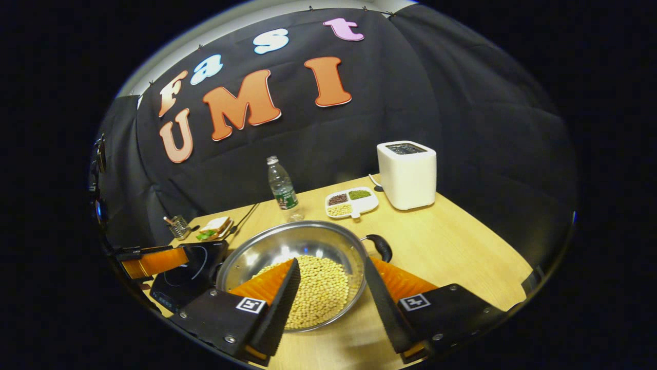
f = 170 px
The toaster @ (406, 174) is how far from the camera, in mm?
332 mm.
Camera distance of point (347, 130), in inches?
25.3 in.
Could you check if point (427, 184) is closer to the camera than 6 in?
No.
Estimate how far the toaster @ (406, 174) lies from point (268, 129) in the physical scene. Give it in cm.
56.6 cm.
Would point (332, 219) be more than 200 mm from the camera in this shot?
Yes.
